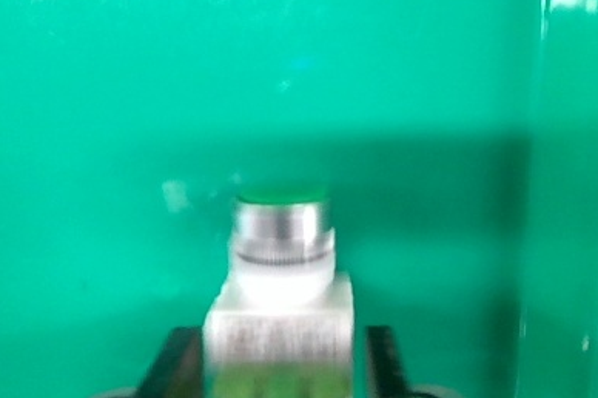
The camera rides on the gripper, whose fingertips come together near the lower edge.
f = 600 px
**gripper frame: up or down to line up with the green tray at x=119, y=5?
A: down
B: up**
B

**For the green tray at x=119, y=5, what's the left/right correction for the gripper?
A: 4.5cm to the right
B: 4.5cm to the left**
B

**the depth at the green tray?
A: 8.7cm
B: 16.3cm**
B

